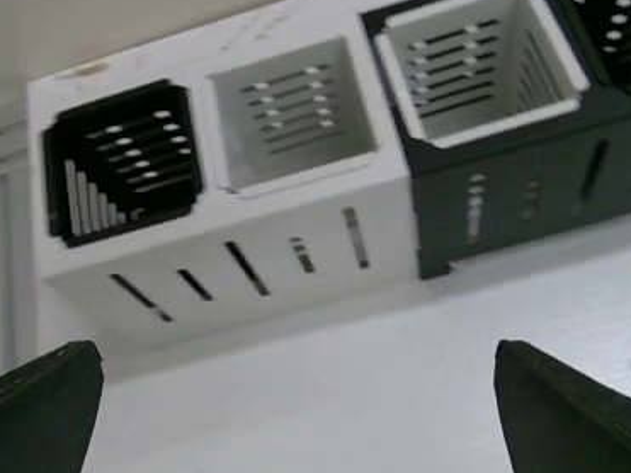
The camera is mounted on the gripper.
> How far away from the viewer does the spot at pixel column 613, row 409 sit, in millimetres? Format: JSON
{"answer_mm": 98}
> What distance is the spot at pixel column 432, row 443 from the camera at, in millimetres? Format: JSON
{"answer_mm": 381}
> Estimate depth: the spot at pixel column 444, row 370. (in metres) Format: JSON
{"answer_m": 0.399}
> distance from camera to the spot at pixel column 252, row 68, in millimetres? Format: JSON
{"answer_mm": 363}
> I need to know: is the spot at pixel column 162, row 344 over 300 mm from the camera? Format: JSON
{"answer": true}
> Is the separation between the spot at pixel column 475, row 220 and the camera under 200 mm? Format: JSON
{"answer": false}
